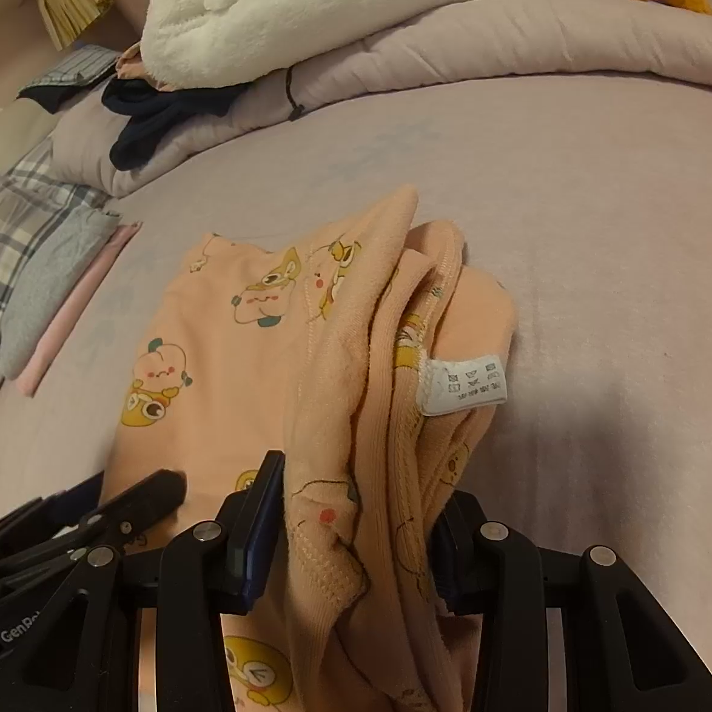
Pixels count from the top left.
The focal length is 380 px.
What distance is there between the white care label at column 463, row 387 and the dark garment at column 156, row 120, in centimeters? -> 54.4 centimeters
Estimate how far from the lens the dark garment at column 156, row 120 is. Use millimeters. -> 382 millimeters
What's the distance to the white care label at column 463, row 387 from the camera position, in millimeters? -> 99 millimeters
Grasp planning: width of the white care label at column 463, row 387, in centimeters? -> 1.4 centimeters
